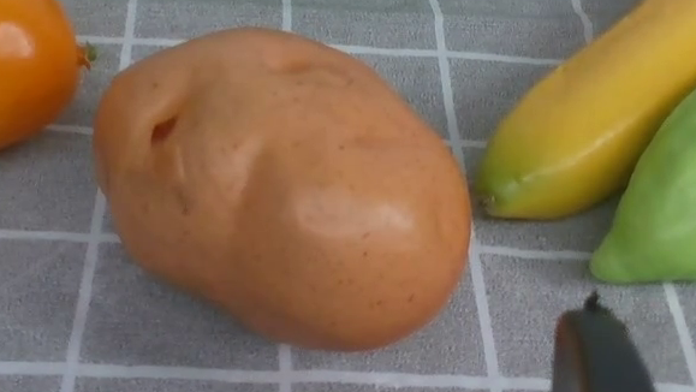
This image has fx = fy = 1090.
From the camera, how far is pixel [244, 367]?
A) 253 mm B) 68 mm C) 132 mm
A
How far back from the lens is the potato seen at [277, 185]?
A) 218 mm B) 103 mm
A
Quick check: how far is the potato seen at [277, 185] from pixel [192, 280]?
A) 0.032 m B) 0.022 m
A
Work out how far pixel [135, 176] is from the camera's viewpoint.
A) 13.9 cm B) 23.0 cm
B
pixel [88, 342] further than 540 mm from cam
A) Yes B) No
B
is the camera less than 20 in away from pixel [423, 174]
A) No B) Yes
B
